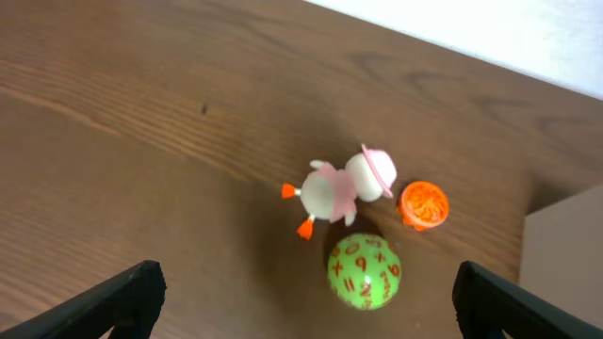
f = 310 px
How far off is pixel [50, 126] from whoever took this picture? About 34.4 cm.
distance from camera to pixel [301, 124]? About 39.2 cm.
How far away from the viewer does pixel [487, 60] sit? About 50.5 cm.
